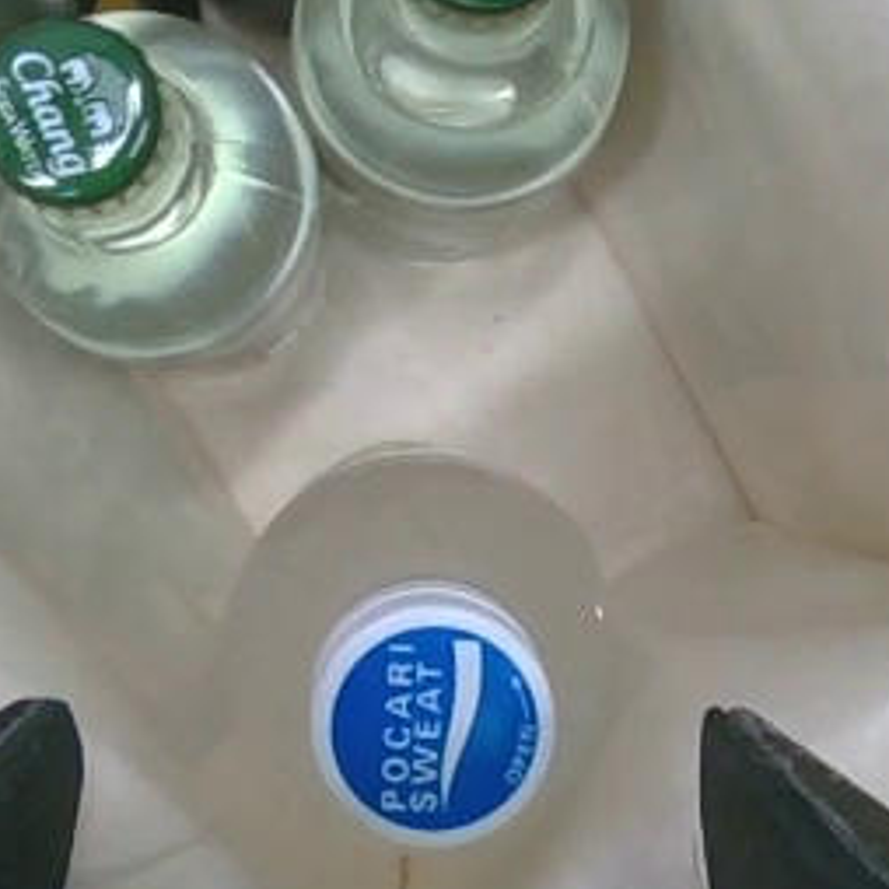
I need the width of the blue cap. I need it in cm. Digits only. 2.8
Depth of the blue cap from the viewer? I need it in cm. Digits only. 16.2
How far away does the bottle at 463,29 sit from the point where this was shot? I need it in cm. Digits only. 20.6
